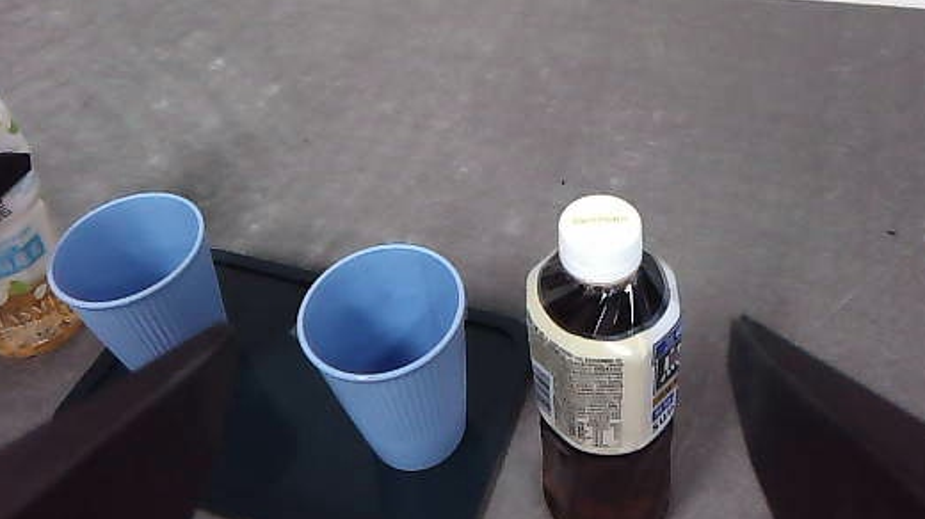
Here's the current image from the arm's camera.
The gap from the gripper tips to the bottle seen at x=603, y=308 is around 7.2 in.
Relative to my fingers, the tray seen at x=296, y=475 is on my left.
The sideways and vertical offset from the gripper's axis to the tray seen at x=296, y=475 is 4.1 in to the left and 10.1 in down.
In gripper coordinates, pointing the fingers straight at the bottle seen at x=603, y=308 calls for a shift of 1.8 in to the right and 3.5 in down.
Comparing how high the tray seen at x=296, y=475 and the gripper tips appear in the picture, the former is lower.
